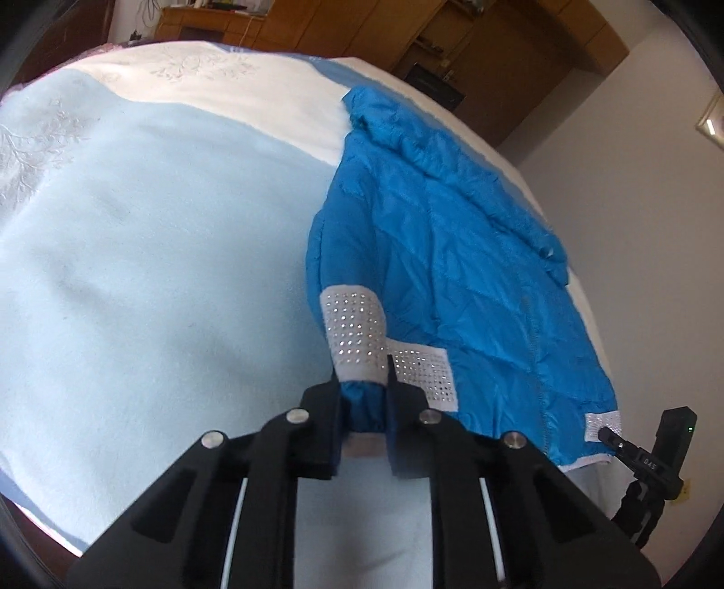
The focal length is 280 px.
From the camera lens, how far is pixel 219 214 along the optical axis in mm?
156

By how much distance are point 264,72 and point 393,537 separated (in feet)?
1.804

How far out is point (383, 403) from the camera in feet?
0.310

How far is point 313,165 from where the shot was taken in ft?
0.746

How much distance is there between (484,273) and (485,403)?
123mm

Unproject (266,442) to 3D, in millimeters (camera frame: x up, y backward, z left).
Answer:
(-38, -64, 25)

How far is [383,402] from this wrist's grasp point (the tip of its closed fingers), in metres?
0.037

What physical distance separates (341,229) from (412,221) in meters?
0.091

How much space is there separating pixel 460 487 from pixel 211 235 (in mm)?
167

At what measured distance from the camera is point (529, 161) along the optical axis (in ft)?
5.953

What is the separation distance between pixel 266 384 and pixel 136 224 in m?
0.124

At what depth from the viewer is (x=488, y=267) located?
0.246 metres

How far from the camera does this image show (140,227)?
123mm

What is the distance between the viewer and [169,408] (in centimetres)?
9.2

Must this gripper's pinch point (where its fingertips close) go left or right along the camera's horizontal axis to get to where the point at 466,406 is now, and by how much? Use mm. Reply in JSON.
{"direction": "right", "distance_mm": 62}

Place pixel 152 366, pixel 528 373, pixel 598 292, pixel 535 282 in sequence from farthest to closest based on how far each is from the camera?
pixel 598 292, pixel 535 282, pixel 528 373, pixel 152 366

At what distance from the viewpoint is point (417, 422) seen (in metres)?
0.074

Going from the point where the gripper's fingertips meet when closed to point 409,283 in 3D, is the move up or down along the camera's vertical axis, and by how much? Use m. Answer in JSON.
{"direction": "up", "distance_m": 0.044}

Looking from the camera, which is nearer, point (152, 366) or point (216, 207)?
point (152, 366)

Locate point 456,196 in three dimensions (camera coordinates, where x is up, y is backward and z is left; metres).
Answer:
(0.120, -0.304, -0.112)

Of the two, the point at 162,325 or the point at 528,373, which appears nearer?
the point at 162,325

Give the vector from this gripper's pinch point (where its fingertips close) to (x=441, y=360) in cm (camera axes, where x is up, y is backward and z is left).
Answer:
(-0.3, -3.0, -4.8)

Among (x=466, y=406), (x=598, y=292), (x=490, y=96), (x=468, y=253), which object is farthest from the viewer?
(x=490, y=96)

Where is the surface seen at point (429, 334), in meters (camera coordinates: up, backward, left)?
(-0.023, -0.169, -0.041)

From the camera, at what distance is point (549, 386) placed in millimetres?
211

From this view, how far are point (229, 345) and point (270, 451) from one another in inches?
2.91

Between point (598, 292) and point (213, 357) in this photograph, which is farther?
point (598, 292)
